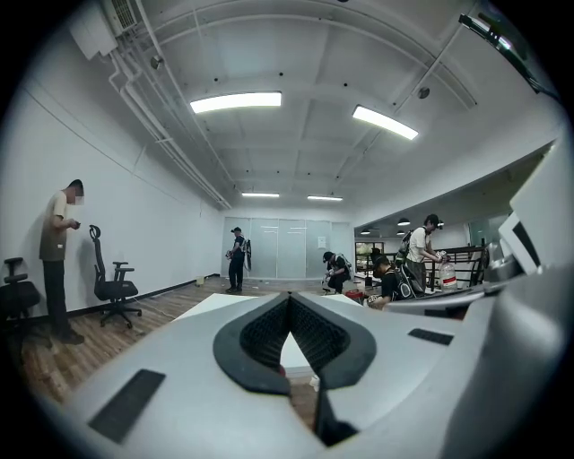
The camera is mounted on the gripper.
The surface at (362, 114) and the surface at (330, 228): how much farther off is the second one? 3.94 meters.
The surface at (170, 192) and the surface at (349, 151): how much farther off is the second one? 0.70 meters.
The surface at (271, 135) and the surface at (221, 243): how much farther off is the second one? 1.90 meters.
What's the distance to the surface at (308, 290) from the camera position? 3.48 meters.
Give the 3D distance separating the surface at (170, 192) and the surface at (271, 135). 2.64 meters.
